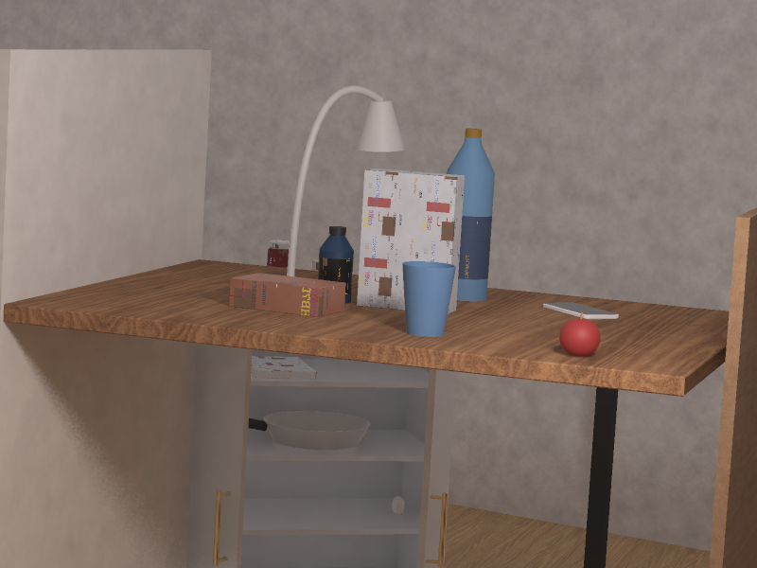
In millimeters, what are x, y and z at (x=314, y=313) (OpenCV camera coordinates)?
(-107, 50, 3696)

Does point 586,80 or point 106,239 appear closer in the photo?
point 106,239

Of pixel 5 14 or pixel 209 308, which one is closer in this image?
pixel 209 308

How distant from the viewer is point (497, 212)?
21.290 ft

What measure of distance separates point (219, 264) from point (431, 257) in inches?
26.32

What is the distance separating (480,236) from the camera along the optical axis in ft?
13.143

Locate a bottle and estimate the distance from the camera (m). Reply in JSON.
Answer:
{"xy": [474, 217], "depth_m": 3.997}

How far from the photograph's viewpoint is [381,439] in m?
4.984

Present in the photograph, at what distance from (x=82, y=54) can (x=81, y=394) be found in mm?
609

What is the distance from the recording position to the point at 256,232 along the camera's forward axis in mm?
6917

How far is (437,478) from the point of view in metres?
4.620

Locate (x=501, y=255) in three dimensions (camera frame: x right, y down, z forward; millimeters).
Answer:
(361, -85, 6494)

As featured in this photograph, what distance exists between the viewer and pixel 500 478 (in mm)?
6553

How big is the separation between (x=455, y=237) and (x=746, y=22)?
2.485 m

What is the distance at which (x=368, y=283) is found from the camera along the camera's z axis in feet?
12.645

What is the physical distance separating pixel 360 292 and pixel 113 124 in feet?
1.800

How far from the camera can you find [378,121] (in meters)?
4.058
